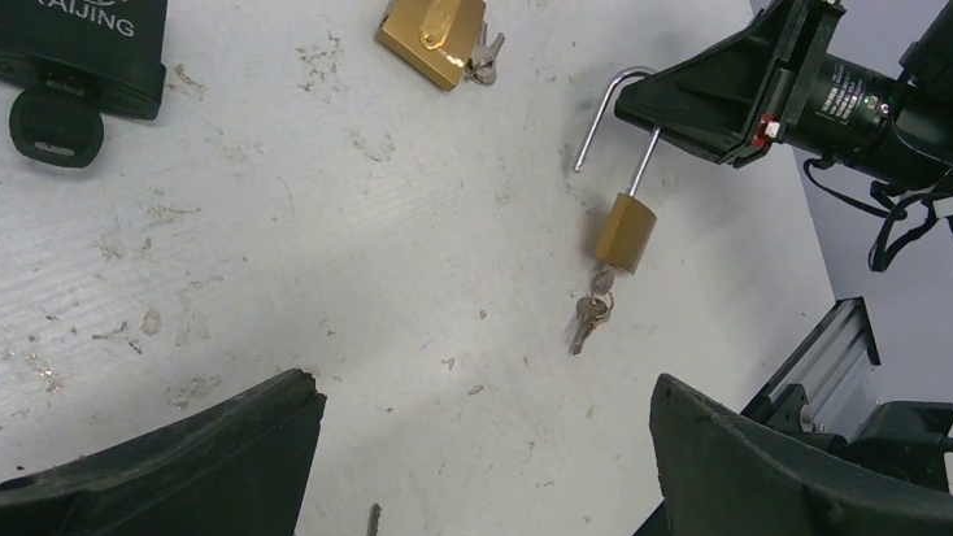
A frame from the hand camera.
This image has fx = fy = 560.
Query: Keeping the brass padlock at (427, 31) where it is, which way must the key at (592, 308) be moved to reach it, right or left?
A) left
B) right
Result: A
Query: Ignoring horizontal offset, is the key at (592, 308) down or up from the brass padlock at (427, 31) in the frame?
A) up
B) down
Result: B
